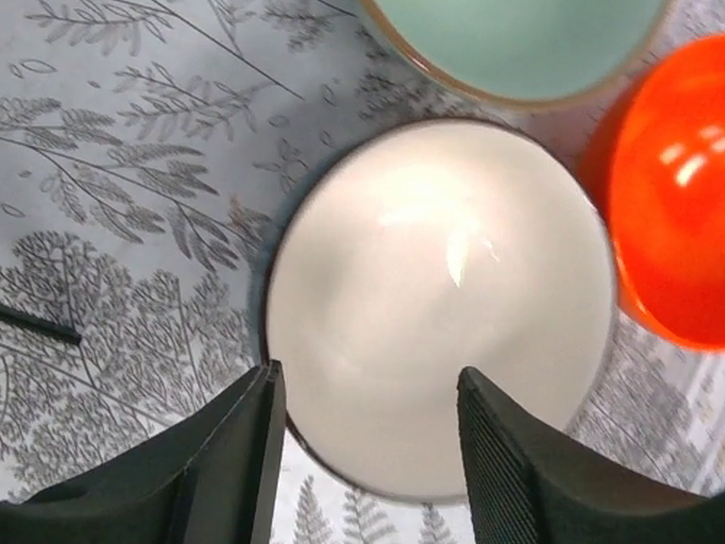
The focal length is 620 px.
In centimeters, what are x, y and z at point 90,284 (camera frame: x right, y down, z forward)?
(-8.7, 0.4, 20.1)

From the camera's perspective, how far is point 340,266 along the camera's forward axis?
20.2 centimetres

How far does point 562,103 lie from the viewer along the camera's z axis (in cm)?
18.6

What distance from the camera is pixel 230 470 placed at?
0.095 m

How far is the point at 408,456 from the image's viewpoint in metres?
0.199

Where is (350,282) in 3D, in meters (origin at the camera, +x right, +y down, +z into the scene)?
(-0.004, 0.004, 0.205)

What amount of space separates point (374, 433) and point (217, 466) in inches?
4.58

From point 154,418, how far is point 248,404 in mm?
114

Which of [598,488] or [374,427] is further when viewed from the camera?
[374,427]

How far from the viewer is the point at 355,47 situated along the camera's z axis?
0.225 metres

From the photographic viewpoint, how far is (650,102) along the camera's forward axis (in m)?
0.213

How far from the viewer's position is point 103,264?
0.202 m

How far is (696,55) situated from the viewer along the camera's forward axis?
8.33 inches

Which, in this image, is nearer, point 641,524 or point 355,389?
point 641,524

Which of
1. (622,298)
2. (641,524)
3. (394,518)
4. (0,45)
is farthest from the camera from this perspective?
(394,518)

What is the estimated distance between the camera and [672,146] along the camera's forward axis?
0.237 metres

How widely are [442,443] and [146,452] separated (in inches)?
5.29

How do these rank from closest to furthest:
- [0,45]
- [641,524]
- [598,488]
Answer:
1. [641,524]
2. [598,488]
3. [0,45]

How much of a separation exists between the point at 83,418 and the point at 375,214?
11.7 cm

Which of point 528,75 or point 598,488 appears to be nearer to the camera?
point 598,488

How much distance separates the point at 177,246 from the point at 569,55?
145mm

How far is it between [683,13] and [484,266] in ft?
0.536

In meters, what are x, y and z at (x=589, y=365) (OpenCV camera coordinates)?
(0.074, 0.030, 0.199)
